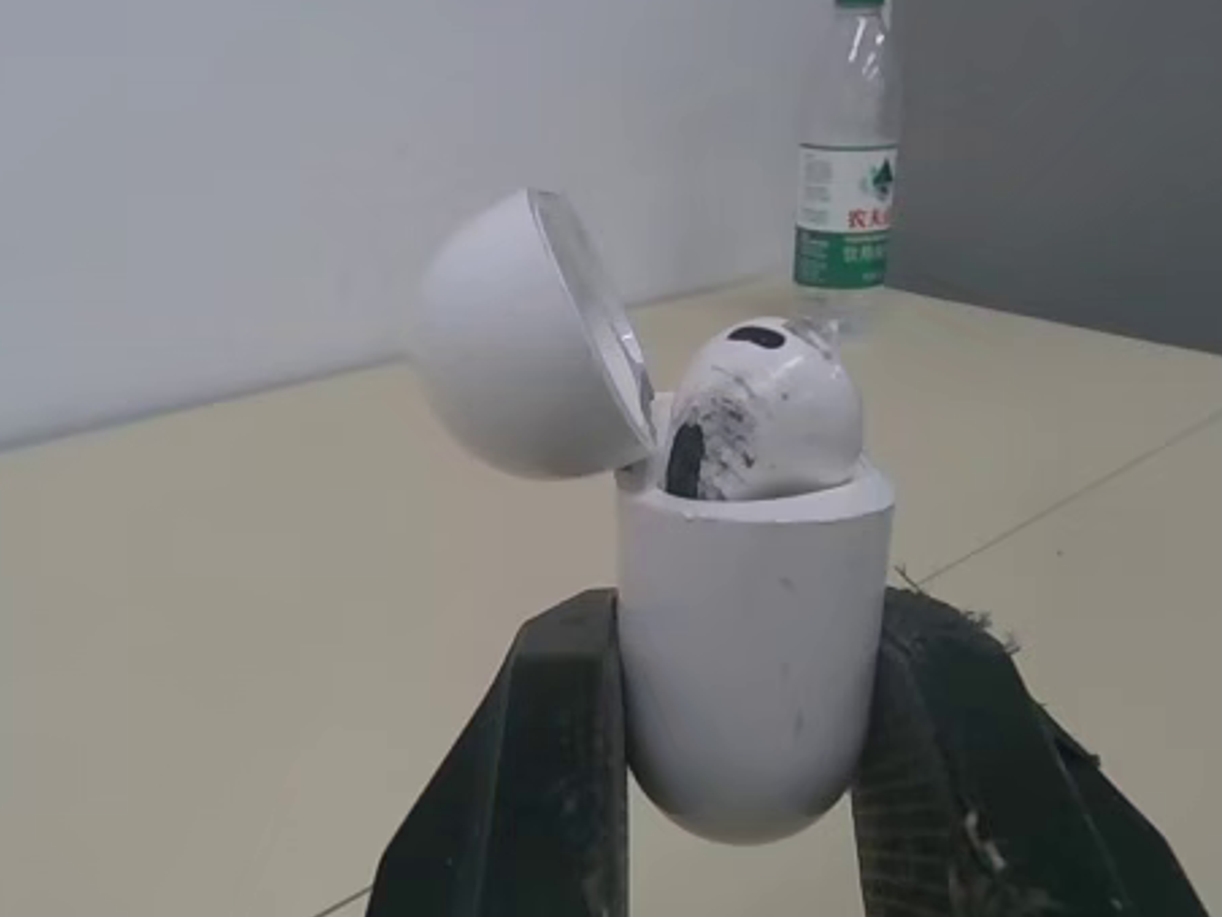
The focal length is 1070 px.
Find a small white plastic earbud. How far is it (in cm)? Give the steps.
Pixel: (769, 409)
Edge pixels: (671, 408), (861, 408)
Span in the image = 861 - 671 = 190 px
True span ≈ 1.4 cm
Distance from the camera = focal length × true span / span in the image = 1070 × 1.4 / 190 = 7.9 cm
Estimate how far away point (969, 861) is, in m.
0.063
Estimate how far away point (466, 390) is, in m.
0.074
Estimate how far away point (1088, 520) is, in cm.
45.5
